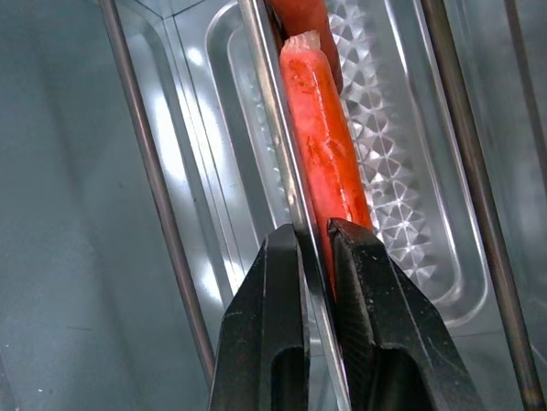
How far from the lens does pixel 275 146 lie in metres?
0.100

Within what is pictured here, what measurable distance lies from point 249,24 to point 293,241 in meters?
0.063

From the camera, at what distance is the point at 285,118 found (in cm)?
9.8

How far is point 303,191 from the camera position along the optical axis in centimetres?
9.6

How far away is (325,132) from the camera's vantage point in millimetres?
101

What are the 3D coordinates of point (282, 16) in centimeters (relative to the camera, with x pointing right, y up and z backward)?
(0.3, 5.8, -11.0)

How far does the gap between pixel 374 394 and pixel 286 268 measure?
27mm

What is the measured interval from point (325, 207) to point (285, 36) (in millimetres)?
57

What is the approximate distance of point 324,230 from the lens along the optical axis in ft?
0.319

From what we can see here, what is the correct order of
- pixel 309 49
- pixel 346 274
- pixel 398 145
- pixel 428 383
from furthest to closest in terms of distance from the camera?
pixel 398 145 > pixel 309 49 > pixel 346 274 > pixel 428 383

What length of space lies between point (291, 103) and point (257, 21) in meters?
0.025

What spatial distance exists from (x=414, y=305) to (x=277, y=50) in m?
0.077

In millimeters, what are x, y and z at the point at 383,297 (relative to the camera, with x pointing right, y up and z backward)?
(20, -17, -66)

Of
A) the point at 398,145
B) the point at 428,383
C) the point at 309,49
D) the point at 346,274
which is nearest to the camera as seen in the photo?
the point at 428,383

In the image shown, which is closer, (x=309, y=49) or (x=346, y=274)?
(x=346, y=274)

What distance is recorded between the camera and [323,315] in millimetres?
88

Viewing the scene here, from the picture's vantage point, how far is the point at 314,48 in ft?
0.350

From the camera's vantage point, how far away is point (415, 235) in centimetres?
22.4

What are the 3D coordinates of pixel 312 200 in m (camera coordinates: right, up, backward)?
(0.011, 0.001, -0.099)

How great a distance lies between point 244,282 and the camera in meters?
0.072

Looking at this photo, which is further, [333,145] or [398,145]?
[398,145]

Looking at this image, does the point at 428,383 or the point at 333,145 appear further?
the point at 333,145
